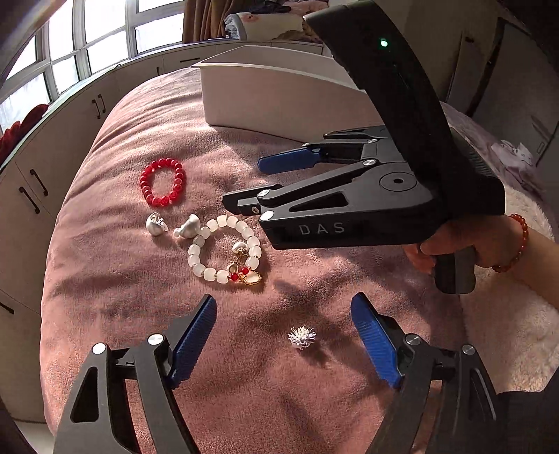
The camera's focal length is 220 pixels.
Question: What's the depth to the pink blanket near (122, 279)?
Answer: Roughly 5.9 in.

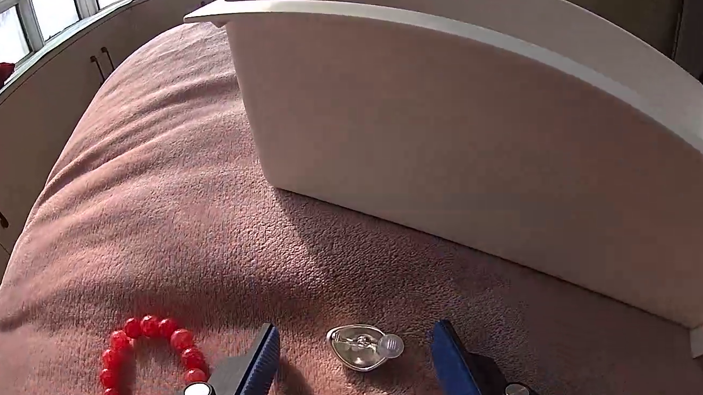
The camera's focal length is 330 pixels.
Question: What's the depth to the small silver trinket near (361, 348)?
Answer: Roughly 4.9 in.

